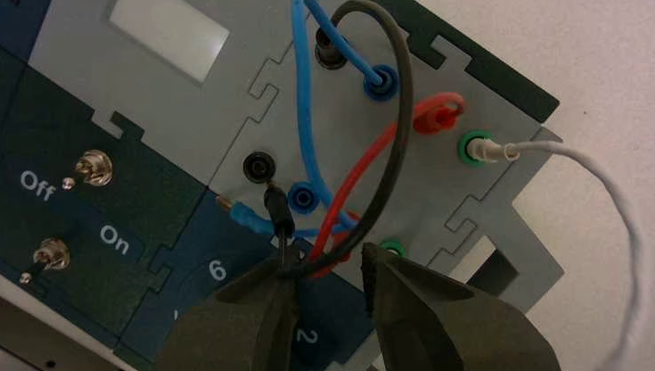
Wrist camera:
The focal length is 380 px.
For the blue plug located at 241,217 and the point at 584,347, which is farther from the camera?
Answer:
The point at 584,347.
dist the blue plug located at 241,217 to the black plug located at 278,213? (Unit: cm) Roughly is fine.
Answer:
3cm.
I need the actual distance from the point at 14,326 to the point at 590,38, not the on-screen one. (Unit: cm) Roughly is fine.
Answer:
62cm.
